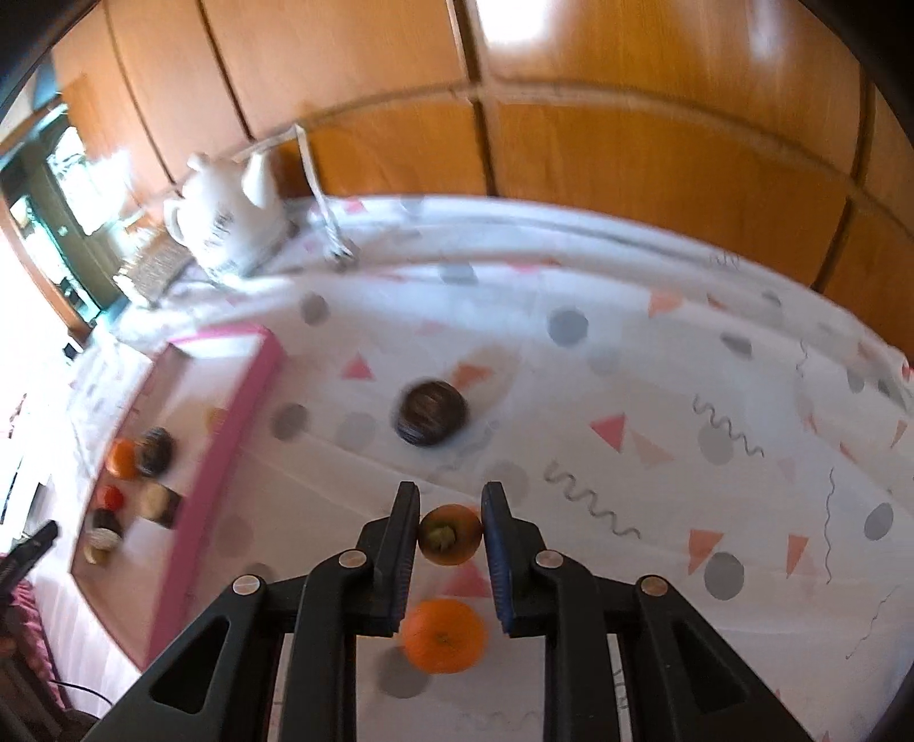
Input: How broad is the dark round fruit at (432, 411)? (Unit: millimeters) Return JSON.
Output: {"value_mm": 45}
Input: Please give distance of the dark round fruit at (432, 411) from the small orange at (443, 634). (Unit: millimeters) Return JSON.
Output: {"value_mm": 123}
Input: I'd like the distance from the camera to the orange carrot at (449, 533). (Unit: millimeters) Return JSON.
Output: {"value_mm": 103}
